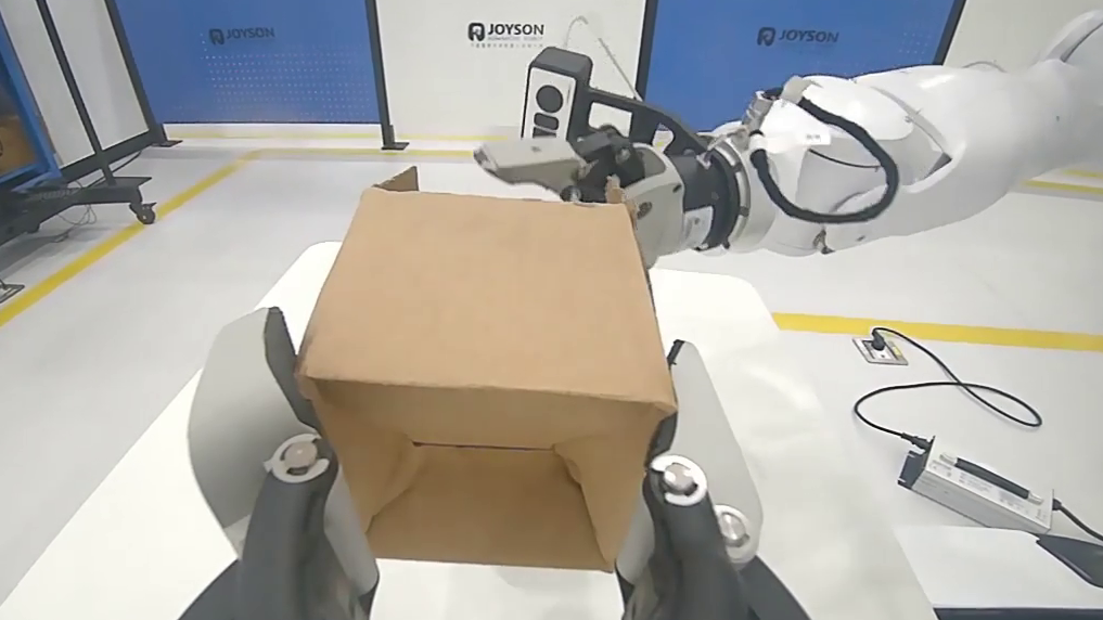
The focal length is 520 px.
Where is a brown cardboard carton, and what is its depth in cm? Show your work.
Location: (484, 375)
Opposite edges: (301, 349), (674, 408)
Size in the image = √((674 − 301)² + (408 − 349)²) = 378 px
Physical size ≈ 7.7 cm
Distance = focal length × physical size / size in the image = 520 × 7.7 / 378 = 10.6 cm
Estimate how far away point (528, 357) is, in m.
0.108
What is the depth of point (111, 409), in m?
1.333
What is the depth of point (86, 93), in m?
2.692
